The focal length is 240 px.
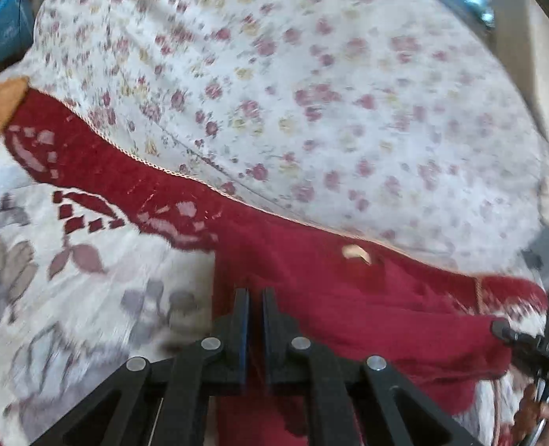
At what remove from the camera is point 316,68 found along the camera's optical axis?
31.8 centimetres

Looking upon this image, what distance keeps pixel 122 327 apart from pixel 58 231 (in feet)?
0.54

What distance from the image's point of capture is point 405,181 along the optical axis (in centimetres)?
38.0

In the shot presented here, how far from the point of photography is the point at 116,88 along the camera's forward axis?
282 millimetres

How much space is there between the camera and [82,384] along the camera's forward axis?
10.9 centimetres

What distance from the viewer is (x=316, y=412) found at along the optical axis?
1.81 inches

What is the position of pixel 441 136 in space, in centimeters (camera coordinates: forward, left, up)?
(37.4, -33.2, 17.1)

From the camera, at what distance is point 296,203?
0.38 metres

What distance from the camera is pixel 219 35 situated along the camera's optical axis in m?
0.29

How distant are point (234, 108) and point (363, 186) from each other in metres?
0.23

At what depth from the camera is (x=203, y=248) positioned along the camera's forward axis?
0.876 ft

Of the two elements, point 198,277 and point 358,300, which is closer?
point 198,277

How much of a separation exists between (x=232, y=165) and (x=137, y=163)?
0.489 ft

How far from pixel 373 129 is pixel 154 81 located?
0.35 meters

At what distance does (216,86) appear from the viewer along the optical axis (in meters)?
0.31

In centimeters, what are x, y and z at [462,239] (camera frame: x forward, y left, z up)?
(43.3, -43.4, -3.3)

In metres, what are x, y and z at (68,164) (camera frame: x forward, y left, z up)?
(0.240, 0.283, 0.086)

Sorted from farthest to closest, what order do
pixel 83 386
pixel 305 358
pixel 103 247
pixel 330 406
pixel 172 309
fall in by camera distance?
pixel 103 247, pixel 172 309, pixel 83 386, pixel 305 358, pixel 330 406

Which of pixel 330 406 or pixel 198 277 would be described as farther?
pixel 198 277

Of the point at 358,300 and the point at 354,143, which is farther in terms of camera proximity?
the point at 354,143

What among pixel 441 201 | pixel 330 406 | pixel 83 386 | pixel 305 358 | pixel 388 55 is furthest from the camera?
pixel 441 201

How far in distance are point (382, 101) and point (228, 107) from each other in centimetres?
24.8

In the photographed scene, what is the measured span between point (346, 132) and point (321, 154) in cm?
5.6
